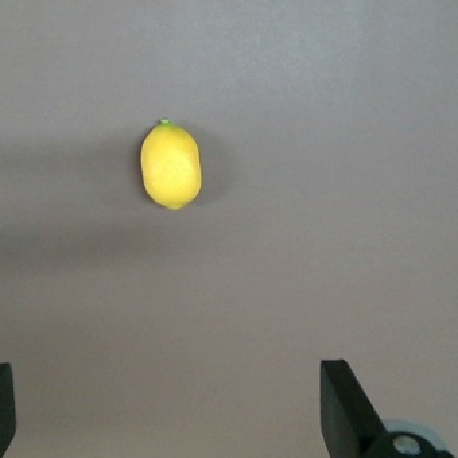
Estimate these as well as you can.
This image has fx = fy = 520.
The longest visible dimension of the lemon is nine centimetres.
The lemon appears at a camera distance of fifty-one centimetres.
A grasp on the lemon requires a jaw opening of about six centimetres.
